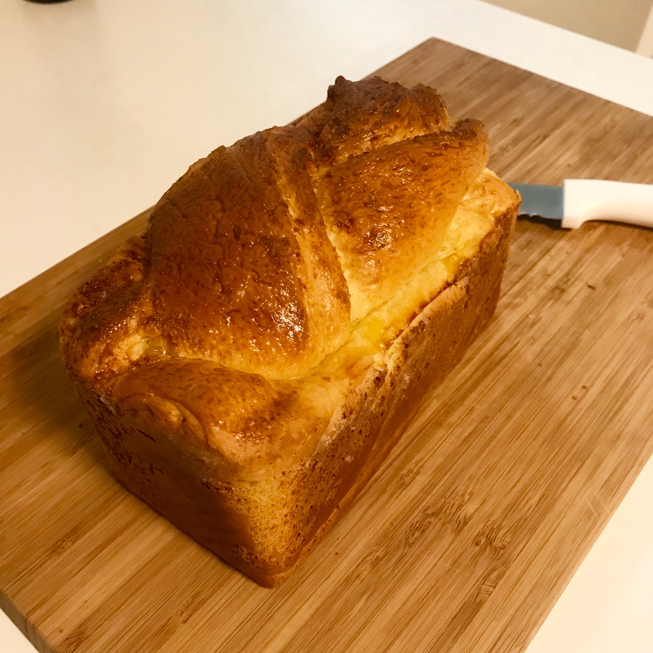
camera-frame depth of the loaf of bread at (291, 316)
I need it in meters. Estimated at 0.464 m.
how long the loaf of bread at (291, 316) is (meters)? I make the loaf of bread at (291, 316) about 0.210 m.
